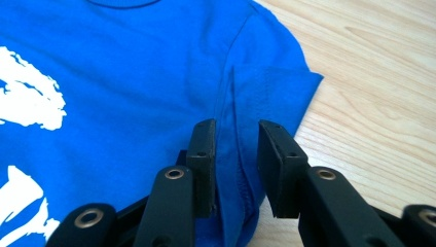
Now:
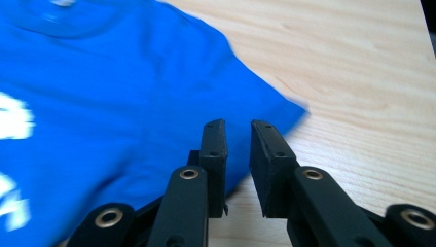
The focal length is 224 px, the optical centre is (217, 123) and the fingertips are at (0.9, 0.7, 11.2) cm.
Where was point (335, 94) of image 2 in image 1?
[403, 121]
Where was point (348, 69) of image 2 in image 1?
[415, 92]
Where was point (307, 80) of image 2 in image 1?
[372, 99]
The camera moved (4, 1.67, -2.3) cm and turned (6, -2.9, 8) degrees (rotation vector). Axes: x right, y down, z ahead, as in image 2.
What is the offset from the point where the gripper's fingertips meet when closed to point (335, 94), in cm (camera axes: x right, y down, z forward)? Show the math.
Match in image 1: (403, 121)
Lens distortion: small
With the camera's turn undone = (403, 121) rotated by (-6, 2.9, -8) degrees = (422, 117)
Shift in x = 422 - 335 = 87 px
Pixels from centre = 422 - 217 = 205 px
Depth = (focal length * move right - pixels from centre * move ahead) / shift = (224 * 4 - 205 * (-2.3)) / 87 = (896 - (-471.5)) / 87 = 1367.5 / 87 = 15.7 cm
Right of the camera = (x - centre x) * depth / focal length = (335 - 217) * 15.7 / 224 = 8.3 cm
Down from the camera = (y - centre y) * depth / focal length = (94 - 123) * 15.7 / 224 = -2.0 cm
Offset = (right, down, depth) - fingertips = (8.3, -2.0, 15.7) - (0.9, 0.7, 11.2) = (7.4, -2.7, 4.5) cm
Between the fingers? no
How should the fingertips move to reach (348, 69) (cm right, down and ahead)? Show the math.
Match in image 1: (415, 92)
Lens distortion: small
With the camera's turn undone = (415, 92) rotated by (-6, 2.9, -8) degrees = (428, 86)
Shift in x = 428 - 348 = 80 px
Pixels from centre = 428 - 217 = 211 px
Depth = (focal length * move right - pixels from centre * move ahead) / shift = (224 * 4 - 211 * (-2.3)) / 80 = (896 - (-485.3)) / 80 = 1381.3 / 80 = 17.3 cm
Right of the camera = (x - centre x) * depth / focal length = (348 - 217) * 17.3 / 224 = 10.1 cm
Down from the camera = (y - centre y) * depth / focal length = (69 - 123) * 17.3 / 224 = -4.2 cm
Offset = (right, down, depth) - fingertips = (10.1, -4.2, 17.3) - (0.9, 0.7, 11.2) = (9.2, -4.9, 6.1) cm
Between the fingers? no
